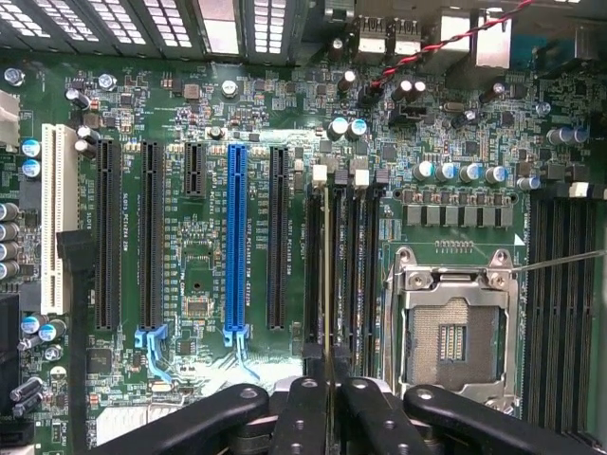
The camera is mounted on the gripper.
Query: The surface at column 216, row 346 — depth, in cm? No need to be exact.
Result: 19 cm
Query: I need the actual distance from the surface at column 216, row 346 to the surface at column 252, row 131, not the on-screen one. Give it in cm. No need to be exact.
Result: 11 cm
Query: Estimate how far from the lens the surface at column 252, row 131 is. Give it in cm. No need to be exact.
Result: 19 cm
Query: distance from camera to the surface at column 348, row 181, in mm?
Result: 188 mm
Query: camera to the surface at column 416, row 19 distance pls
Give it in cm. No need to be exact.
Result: 18 cm
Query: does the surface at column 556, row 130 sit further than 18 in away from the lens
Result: no
